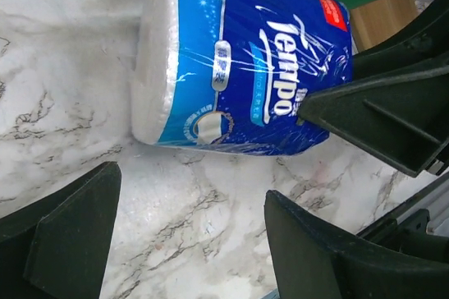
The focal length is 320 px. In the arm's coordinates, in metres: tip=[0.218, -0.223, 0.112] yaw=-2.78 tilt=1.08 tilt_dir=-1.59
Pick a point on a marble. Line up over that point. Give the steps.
Marble: pixel (38, 30)
Spot straight below the gripper: (113, 193)
Gap right in the picture ≈ -0.054 m
Gap up in the picture ≈ 0.106 m
Picture right, in the arm's axes = (cos(yaw), sin(yaw)) = (cos(-2.78), sin(-2.78)) = (-0.935, -0.354)
Picture up, in the arm's axes = (-sin(yaw), cos(yaw)) = (0.354, -0.935)
Move = gap right × picture right + gap up × picture up = -0.054 × (-0.935, -0.354) + 0.106 × (0.354, -0.935) = (0.088, -0.080) m
Target = tip + move = (0.218, -0.223) + (0.088, -0.080) = (0.306, -0.303) m
Distance to move = √(0.088² + (-0.080)²) = 0.119 m
Lined up before the move (within 0.02 m)? 0.119 ≥ 0.02, so no
